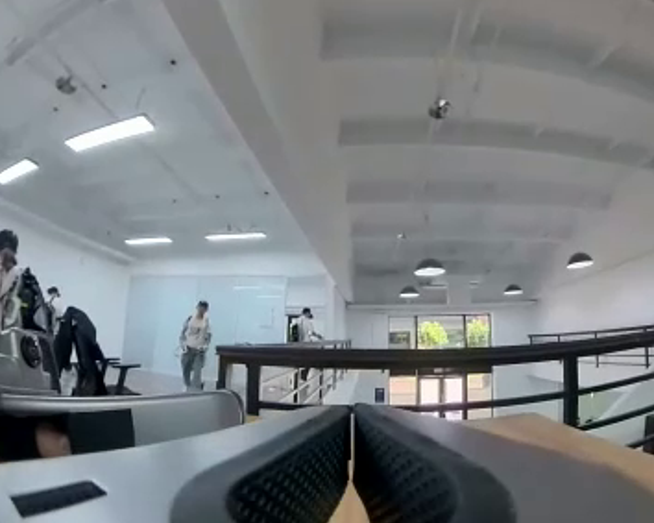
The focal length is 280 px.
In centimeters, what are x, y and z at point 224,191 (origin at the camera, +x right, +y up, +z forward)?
(-196.0, 133.4, 512.8)

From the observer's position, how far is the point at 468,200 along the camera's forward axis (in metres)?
4.74

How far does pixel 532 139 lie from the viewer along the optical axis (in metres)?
3.27

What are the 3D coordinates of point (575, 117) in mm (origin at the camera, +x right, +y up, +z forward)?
(3321, 1993, 2709)

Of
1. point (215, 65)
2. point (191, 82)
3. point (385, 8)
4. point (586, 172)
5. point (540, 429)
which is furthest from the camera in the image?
point (586, 172)

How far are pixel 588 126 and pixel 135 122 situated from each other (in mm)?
5603

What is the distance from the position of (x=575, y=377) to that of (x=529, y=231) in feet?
19.72

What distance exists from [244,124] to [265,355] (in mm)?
1223

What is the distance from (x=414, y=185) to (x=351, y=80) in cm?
251.0

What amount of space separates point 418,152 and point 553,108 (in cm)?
201.0

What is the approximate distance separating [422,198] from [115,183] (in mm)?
5912

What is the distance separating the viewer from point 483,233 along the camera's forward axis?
579.2 centimetres

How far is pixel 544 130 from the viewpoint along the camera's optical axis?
310.0 cm

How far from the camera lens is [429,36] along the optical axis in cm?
218.5

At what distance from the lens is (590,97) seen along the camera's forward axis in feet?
7.63

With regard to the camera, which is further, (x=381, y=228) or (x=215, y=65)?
(x=381, y=228)

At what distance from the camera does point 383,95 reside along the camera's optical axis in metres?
3.06

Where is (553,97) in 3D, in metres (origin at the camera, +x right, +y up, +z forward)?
(2.747, 2.064, 2.525)

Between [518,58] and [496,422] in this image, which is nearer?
[496,422]

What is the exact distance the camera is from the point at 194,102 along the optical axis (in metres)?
3.11

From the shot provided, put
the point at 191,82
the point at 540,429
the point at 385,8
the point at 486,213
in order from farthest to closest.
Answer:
the point at 486,213 > the point at 191,82 > the point at 385,8 > the point at 540,429

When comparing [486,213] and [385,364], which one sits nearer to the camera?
[385,364]

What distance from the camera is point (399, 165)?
14.199 feet
